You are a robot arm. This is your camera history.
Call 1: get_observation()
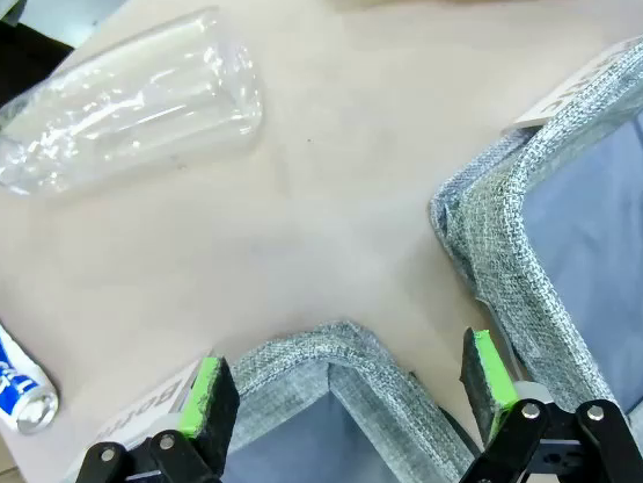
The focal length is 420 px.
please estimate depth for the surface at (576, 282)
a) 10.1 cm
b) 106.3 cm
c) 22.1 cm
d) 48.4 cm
c)
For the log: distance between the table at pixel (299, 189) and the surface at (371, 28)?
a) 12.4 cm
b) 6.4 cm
a)
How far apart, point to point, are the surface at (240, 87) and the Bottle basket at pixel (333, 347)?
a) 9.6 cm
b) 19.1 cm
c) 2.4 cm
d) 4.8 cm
b)
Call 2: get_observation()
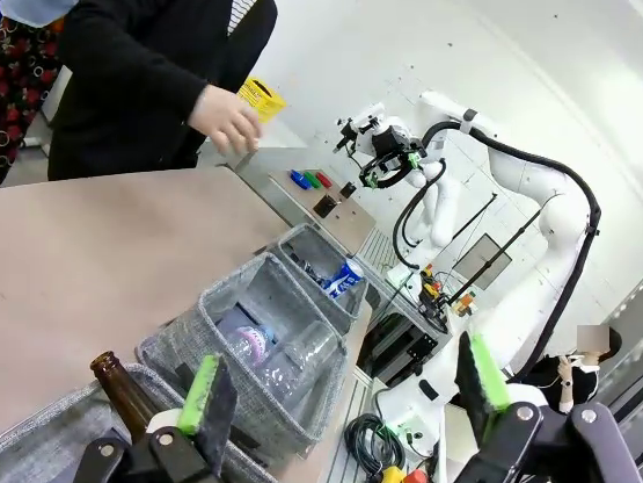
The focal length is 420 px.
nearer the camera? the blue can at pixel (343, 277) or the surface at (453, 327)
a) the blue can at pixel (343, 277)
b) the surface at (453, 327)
a)
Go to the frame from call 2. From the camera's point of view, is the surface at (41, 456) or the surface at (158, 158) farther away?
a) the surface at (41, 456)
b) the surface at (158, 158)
b)
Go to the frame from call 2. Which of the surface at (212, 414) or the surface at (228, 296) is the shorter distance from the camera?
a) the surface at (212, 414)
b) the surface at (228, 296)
a)
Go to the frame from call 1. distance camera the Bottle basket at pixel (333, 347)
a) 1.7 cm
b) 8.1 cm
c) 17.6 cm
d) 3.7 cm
c)
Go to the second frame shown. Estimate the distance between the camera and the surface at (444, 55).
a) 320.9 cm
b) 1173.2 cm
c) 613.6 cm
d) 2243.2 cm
a)
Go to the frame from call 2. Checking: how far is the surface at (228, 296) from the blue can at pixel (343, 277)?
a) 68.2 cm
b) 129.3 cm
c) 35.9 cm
c)
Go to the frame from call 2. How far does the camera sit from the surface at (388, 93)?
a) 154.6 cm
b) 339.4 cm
b)
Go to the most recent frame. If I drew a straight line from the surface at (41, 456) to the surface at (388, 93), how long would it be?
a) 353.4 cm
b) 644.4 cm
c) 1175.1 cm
a)
